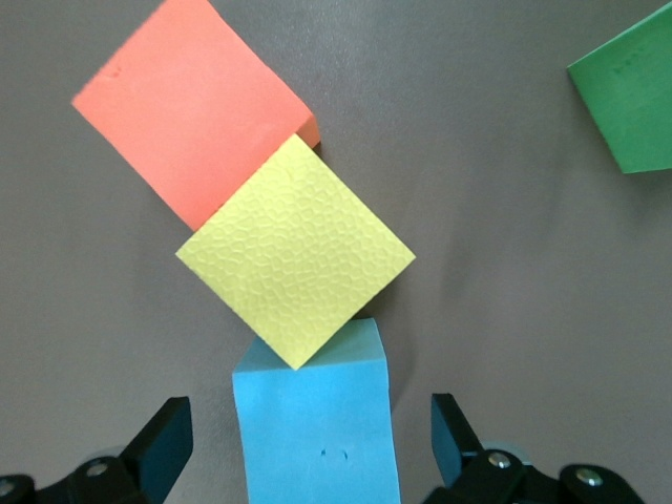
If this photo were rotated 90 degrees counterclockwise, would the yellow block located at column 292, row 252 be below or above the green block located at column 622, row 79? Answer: Below
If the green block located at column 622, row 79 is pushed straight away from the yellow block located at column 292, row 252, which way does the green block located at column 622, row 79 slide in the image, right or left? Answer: Right
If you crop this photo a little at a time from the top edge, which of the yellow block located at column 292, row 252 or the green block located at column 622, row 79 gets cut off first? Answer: The green block
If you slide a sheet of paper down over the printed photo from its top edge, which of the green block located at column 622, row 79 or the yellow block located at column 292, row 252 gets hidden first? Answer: The green block
